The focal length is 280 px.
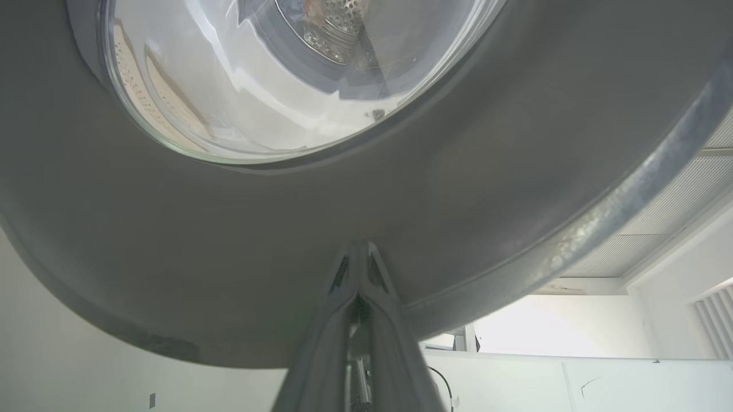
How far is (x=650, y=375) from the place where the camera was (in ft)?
2.670

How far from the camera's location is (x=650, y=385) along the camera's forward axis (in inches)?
31.44

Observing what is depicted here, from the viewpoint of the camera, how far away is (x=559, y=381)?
2.835ft
